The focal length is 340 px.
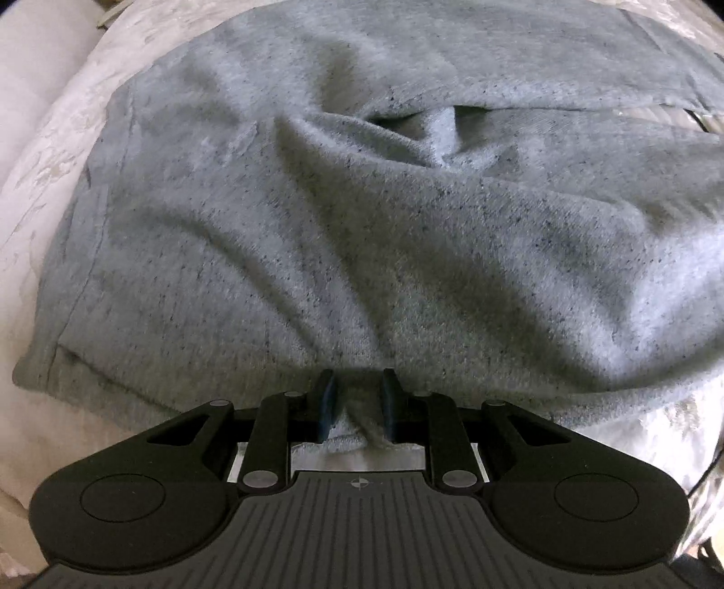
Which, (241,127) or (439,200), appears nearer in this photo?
(439,200)

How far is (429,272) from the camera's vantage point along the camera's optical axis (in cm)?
13.7

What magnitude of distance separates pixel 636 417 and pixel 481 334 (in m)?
0.09

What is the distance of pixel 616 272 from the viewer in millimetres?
119

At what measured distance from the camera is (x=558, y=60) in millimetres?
175

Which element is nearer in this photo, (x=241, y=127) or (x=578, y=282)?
(x=578, y=282)

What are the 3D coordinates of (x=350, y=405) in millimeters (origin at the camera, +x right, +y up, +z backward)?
(-4, -39, -130)

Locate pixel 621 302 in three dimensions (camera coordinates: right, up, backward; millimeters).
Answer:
(118, 2, -118)

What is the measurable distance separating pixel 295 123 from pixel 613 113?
0.22 metres

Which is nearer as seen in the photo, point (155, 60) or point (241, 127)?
point (241, 127)

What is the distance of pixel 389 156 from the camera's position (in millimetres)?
157

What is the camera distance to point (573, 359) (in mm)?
119

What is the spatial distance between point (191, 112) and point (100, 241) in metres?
0.12

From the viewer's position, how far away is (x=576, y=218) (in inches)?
4.96

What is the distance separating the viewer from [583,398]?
116mm

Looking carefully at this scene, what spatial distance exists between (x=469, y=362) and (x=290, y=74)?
0.23m

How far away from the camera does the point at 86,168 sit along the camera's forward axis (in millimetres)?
218
